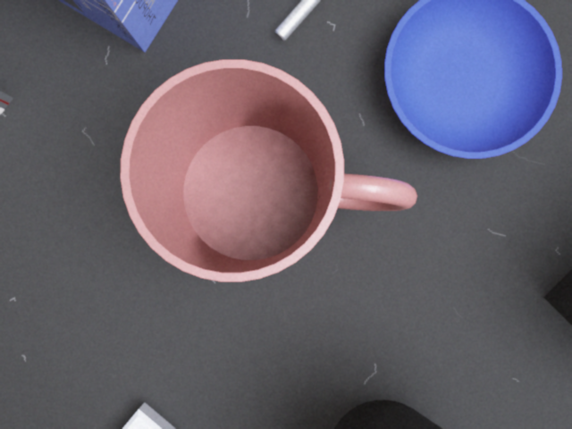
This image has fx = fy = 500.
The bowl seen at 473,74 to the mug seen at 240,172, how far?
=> They're about 14 centimeters apart.
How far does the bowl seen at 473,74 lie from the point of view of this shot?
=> Close to 28 centimeters.
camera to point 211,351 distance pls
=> About 27 centimeters.
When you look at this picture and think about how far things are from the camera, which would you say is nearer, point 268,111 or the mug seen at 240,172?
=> Point 268,111.
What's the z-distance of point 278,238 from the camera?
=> The camera is 27 centimeters from point 278,238.
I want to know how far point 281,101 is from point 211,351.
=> About 14 centimeters, straight-line.
